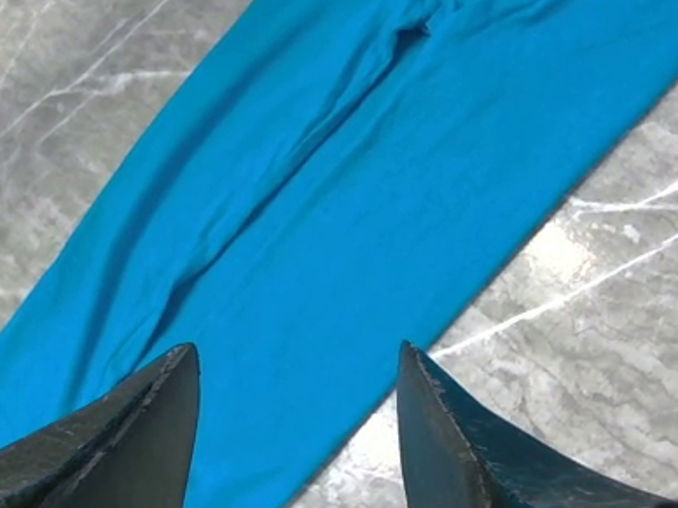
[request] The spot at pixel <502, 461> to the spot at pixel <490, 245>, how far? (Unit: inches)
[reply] ~9.9 in
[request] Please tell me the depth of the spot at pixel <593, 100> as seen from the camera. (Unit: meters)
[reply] Roughly 0.321 m.
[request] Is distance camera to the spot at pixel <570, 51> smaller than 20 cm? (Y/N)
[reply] N
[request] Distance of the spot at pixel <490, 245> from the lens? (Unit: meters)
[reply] That's 0.329 m.
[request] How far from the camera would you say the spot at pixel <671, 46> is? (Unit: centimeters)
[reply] It's about 31.1 cm away.
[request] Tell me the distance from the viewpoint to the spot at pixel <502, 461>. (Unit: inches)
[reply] 3.3 in or so.
